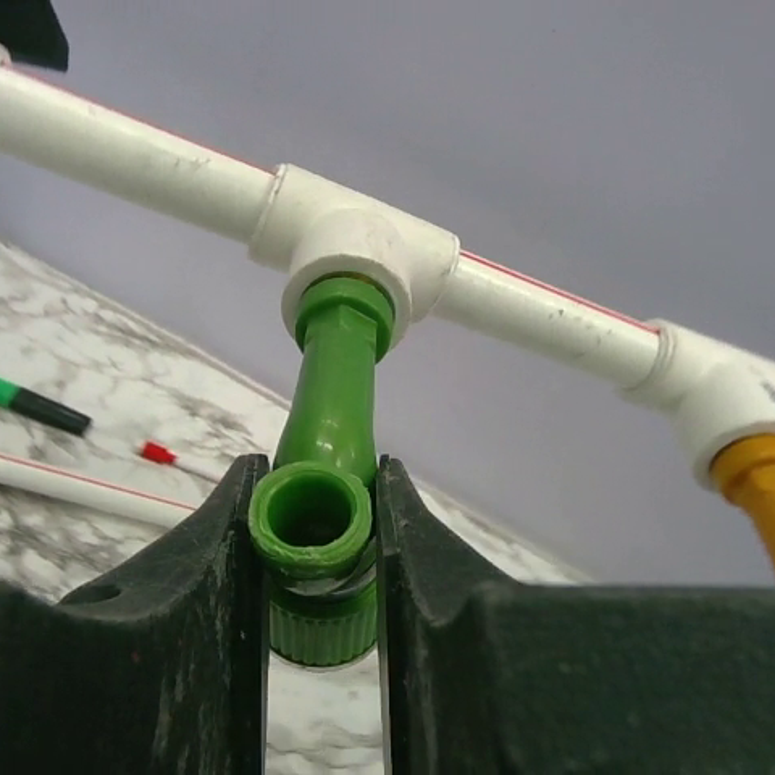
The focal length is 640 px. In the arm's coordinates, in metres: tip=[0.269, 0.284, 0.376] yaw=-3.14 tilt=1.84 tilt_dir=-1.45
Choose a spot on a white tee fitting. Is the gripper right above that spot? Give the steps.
White tee fitting: at (320, 230)
Going straight down, the gripper lands at: (324, 474)
Offset right in the picture ≈ -0.016 m
Offset up in the picture ≈ 0.067 m
Picture right, in the arm's axes = (cos(yaw), sin(yaw)) = (cos(-3.14), sin(-3.14)) = (-1.000, -0.002)
Picture up, in the arm's axes = (-sin(yaw), cos(yaw)) = (0.002, -1.000)
Move = offset right * picture right + offset up * picture up = -0.016 * (-1.000, -0.002) + 0.067 * (0.002, -1.000) = (0.016, -0.067) m
Target = tip + move = (0.269, 0.284) + (0.016, -0.067) = (0.285, 0.217) m
Distance to move = sqrt(0.016^2 + (-0.067)^2) = 0.069 m
Lined up (within 0.02 m)? 0.069 >= 0.02, so no
